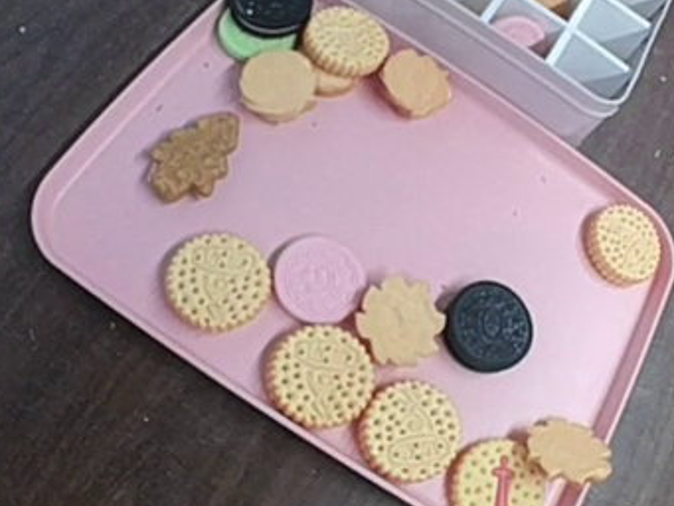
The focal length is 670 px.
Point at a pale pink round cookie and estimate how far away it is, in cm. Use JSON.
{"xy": [321, 279], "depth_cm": 31.6}
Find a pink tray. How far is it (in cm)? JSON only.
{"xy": [467, 194], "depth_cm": 35.7}
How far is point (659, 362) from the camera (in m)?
0.36
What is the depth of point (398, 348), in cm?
30.9
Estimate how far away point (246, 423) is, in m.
0.29
